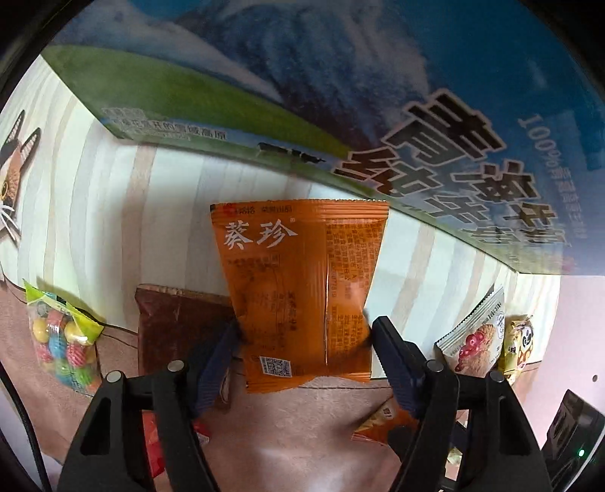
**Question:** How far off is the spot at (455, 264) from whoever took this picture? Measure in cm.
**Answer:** Estimated at 12.4 centimetres.

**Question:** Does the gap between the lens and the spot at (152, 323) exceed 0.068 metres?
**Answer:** Yes

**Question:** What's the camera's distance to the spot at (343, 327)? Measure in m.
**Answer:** That's 0.097 metres.

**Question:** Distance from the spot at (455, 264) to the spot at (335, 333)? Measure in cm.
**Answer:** They're about 9.2 centimetres apart.

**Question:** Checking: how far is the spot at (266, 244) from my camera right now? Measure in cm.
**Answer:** The spot at (266, 244) sits about 8.7 centimetres away.

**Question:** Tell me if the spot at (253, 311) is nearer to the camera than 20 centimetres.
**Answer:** Yes

